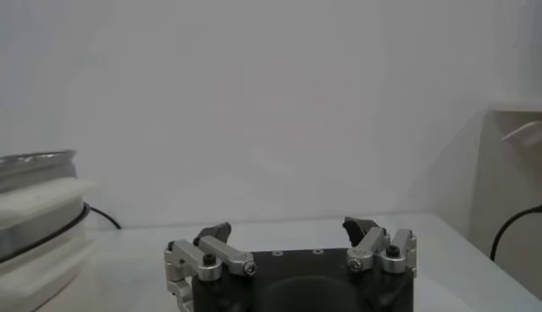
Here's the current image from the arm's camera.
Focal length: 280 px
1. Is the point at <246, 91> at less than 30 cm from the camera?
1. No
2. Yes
1.
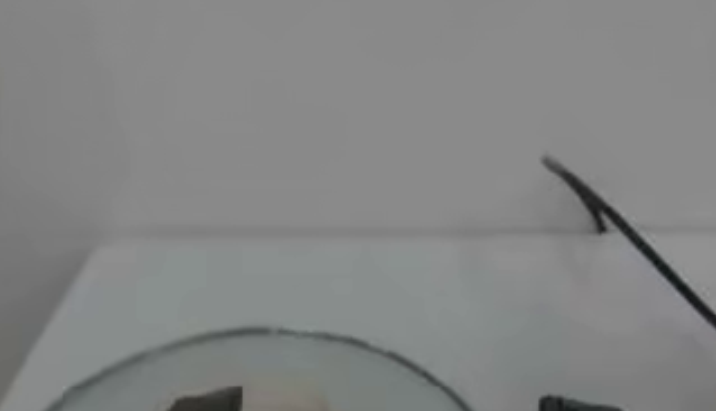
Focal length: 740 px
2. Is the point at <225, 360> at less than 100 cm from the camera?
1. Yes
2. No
1.
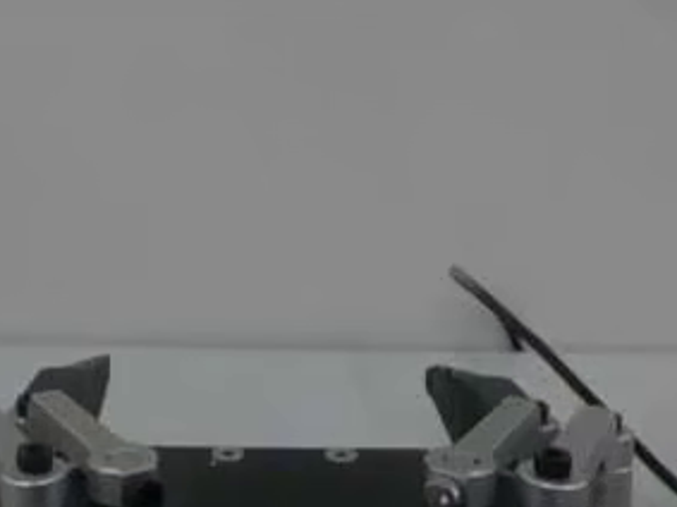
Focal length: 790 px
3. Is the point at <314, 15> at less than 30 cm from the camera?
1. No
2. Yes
1.
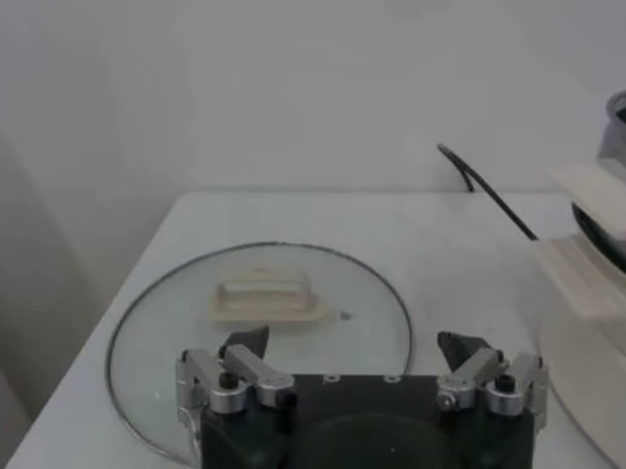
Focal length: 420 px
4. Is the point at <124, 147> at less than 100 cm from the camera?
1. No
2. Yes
2.
